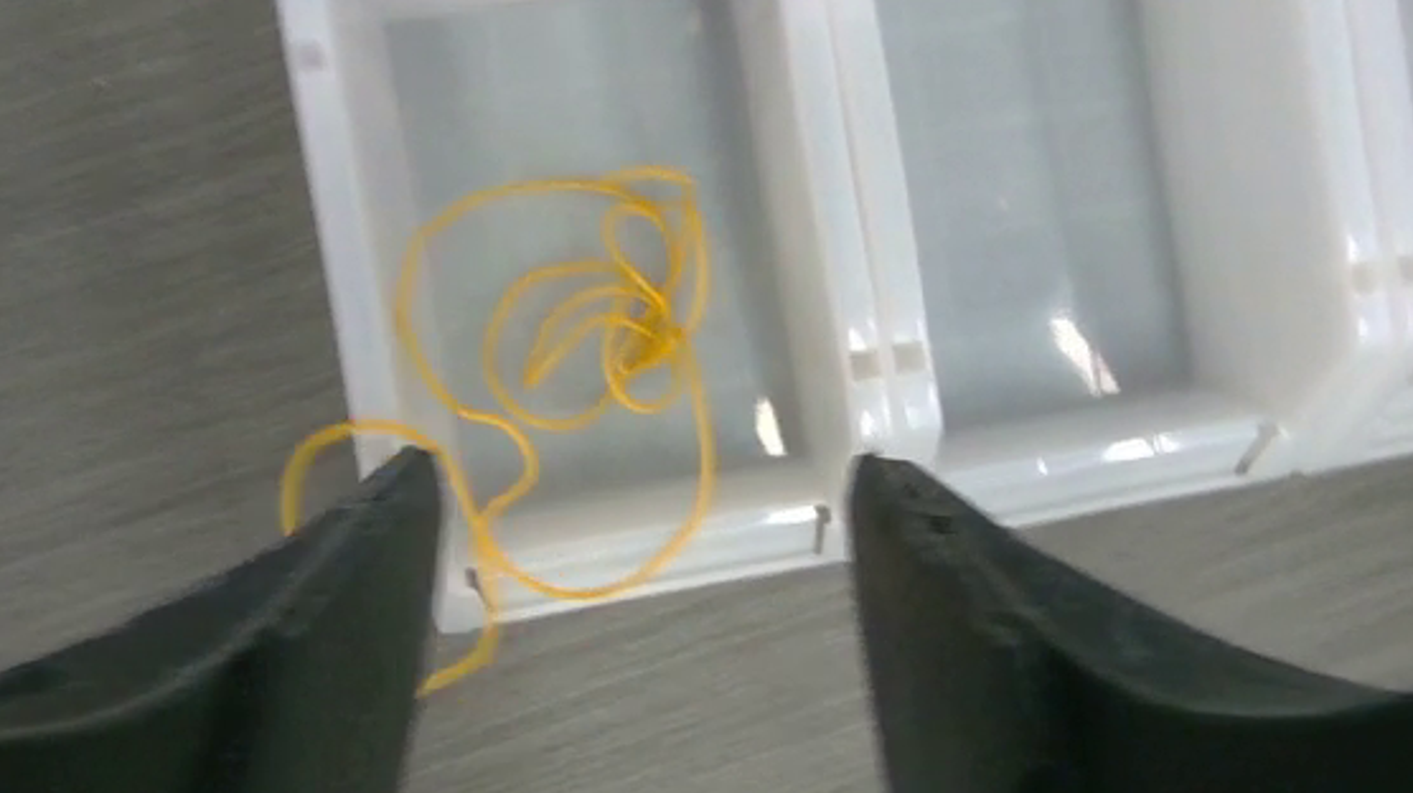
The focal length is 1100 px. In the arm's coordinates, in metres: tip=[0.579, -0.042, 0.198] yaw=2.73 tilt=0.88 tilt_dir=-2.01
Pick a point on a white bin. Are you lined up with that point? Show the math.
White bin: at (1088, 16)
Where the gripper would land if lowered straight down: (643, 400)
Error right in the picture ≈ 0.131 m
Error up in the picture ≈ 0.114 m
Picture right, in the arm's axes = (cos(yaw), sin(yaw)) = (cos(2.73), sin(2.73)) = (-0.916, 0.400)
Picture up, in the arm's axes = (-sin(yaw), cos(yaw)) = (-0.400, -0.916)
Move = error right × picture right + error up × picture up = 0.131 × (-0.916, 0.400) + 0.114 × (-0.400, -0.916) = (-0.166, -0.052) m
Target = tip + move = (0.579, -0.042) + (-0.166, -0.052) = (0.413, -0.094) m
Length of the move = √((-0.166)² + (-0.052)²) = 0.174 m
Lined up (within 0.02 m)? 0.174 ≥ 0.02, so no
